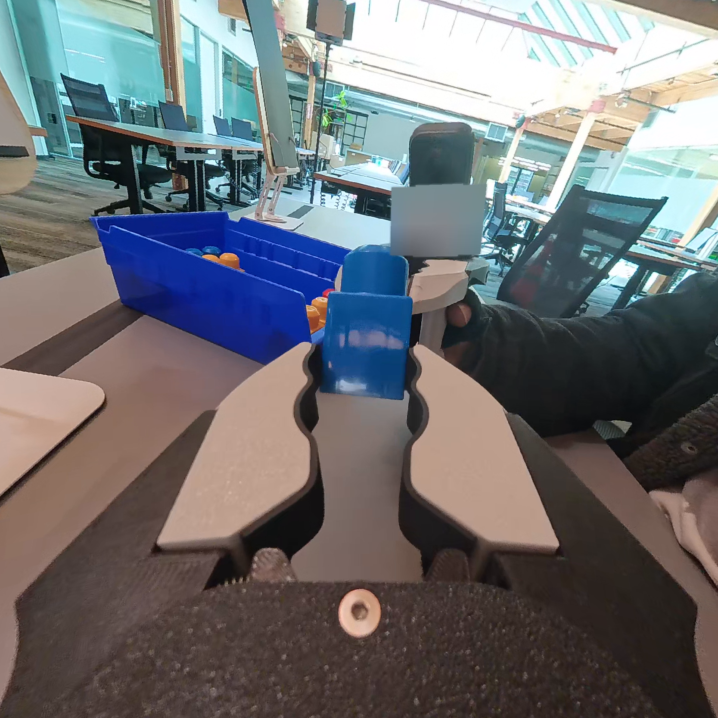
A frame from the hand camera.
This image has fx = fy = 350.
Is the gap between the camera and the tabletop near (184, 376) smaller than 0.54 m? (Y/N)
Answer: Y.
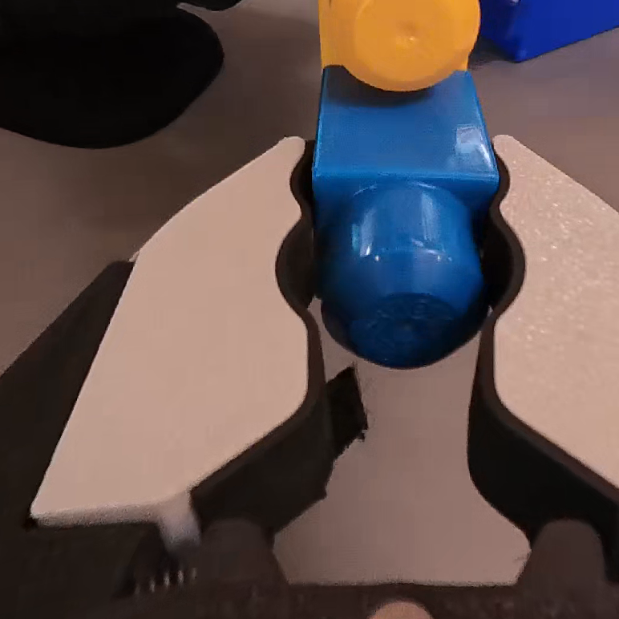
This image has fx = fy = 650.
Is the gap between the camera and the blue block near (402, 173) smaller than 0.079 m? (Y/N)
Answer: N.
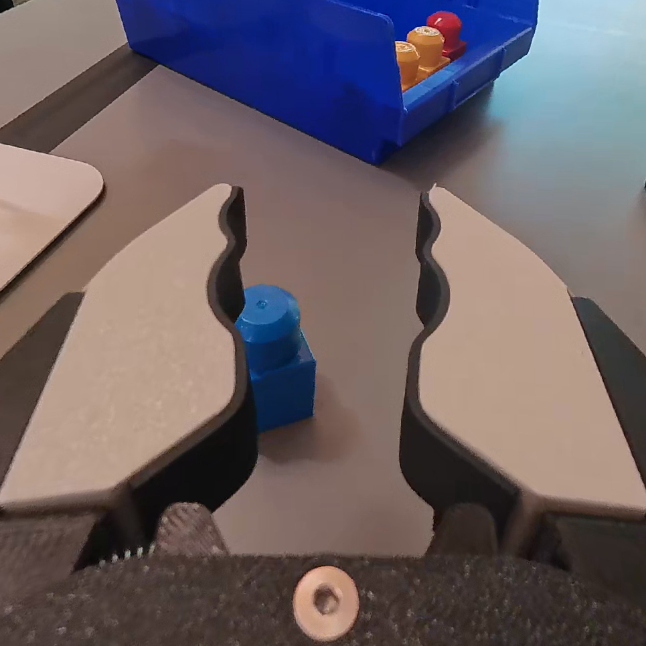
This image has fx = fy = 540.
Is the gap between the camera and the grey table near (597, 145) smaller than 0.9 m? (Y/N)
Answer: Y.
